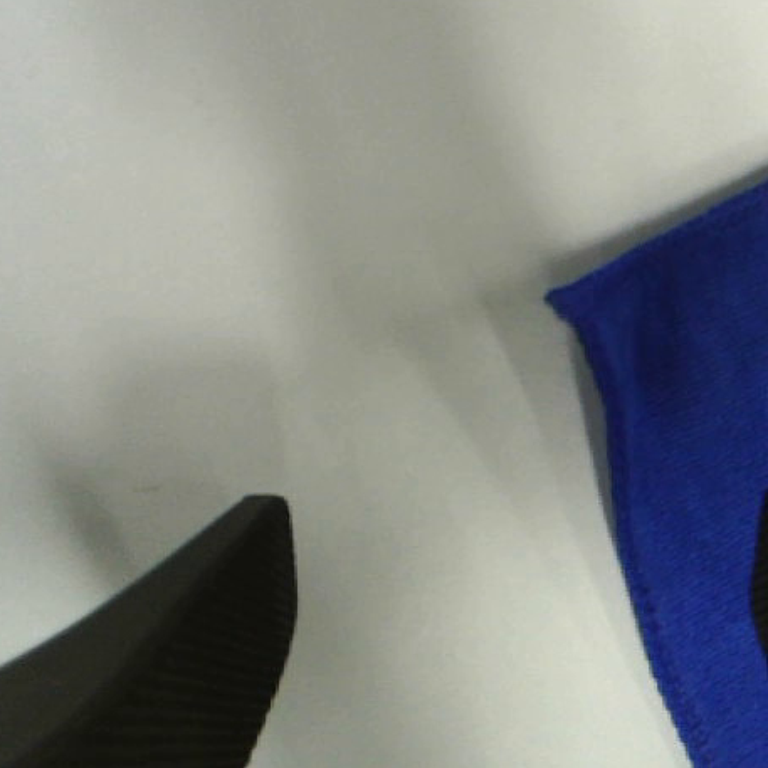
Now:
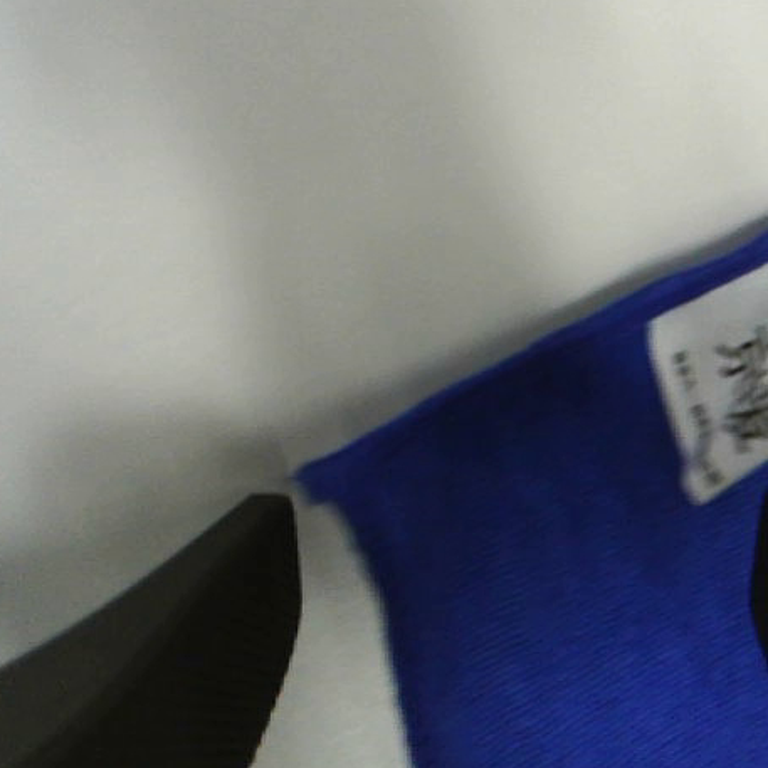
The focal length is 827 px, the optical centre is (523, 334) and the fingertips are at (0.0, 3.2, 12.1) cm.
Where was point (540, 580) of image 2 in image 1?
[716, 416]
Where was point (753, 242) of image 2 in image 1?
out of view
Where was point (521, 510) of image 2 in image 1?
[702, 357]
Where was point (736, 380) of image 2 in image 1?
out of view
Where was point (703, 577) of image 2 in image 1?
out of view
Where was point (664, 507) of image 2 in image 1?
out of view
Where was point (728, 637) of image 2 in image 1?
out of view
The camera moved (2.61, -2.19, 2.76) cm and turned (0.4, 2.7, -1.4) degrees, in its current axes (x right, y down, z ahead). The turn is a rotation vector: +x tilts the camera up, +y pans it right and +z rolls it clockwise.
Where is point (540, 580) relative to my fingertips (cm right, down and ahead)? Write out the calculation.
Same point in image 1: (716, 416)
Lens distortion: small
Corrected for the turn = (716, 416) rotated by (-0.4, -2.7, 1.4) degrees = (673, 425)
Parallax in y = 425 - 580 = -155 px
Pixels from centre = 425 - 334 = 91 px
Depth = (focal length * move down - pixels from centre * move ahead) / parallax = (827 * (-2.19) - 91 * 2.76) / (-155) = (-1811.13 - 251.16) / (-155) = -2062.29 / (-155) = 13.3 cm
Right of the camera = (x - centre x) * depth / focal length = (540 - 523) * 13.3 / 827 = 0.3 cm
Down from the camera = (y - centre y) * depth / focal length = (580 - 334) * 13.3 / 827 = 4.0 cm
From the fingertips = (right, down, depth) - fingertips = (0.3, 4.0, 13.3) - (0.0, 3.2, 12.1) = (0.3, 0.8, 1.2) cm
Is that point where the fingertips would close? maybe
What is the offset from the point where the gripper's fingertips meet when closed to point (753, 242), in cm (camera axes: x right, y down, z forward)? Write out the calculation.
Same point in image 1: out of view, so can't triangulate
Depth by eye ≈ 13.8 cm
Right of the camera = (x - centre x) * depth / focal length = (753 - 523) * 13.8 / 827 = 3.8 cm
Down from the camera = (y - centre y) * depth / focal length = (242 - 334) * 13.8 / 827 = -1.5 cm
From the fingertips = (right, down, depth) - fingertips = (3.8, -1.5, 13.8) - (0.0, 3.2, 12.1) = (3.8, -4.7, 1.7) cm
Is that point where the fingertips would close? no
